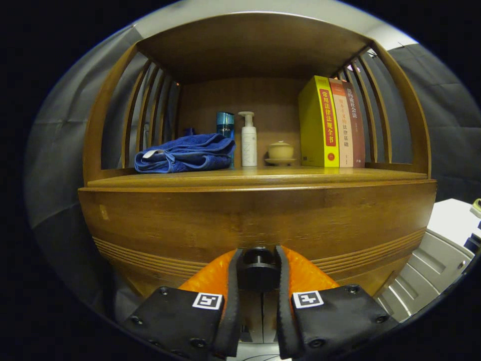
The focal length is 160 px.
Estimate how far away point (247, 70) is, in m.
0.418
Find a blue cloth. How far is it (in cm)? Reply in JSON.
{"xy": [201, 152], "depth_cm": 25.5}
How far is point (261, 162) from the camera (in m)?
0.508
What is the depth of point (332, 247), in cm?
15.3
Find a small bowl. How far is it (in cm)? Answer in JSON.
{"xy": [281, 149], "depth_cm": 44.0}
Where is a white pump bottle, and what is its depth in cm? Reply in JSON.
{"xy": [249, 137], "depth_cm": 45.5}
